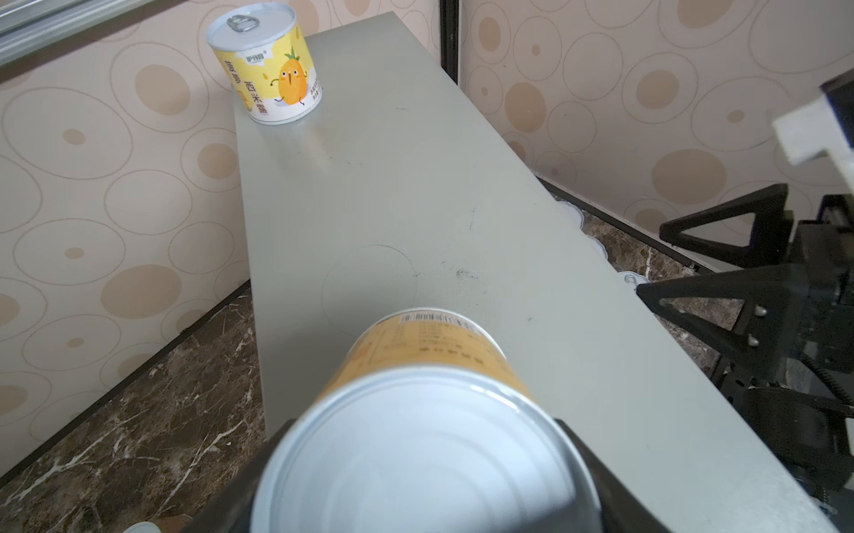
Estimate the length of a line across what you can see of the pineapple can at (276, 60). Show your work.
Physical size ≈ 7.0 cm
Edge pixels: (229, 79), (307, 48)
Size in the image = √((307 − 229)² + (79 − 48)²) = 84 px
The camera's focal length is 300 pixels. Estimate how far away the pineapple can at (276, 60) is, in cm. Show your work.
Distance from the camera = focal length × physical size ÷ size in the image = 300 × 7.0 ÷ 84 = 25.0 cm
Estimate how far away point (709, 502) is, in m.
0.121
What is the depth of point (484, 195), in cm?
21.4
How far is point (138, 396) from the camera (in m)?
0.523
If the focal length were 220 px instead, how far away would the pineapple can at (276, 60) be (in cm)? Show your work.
Distance from the camera = focal length × physical size ÷ size in the image = 220 × 7.0 ÷ 84 = 18.3 cm
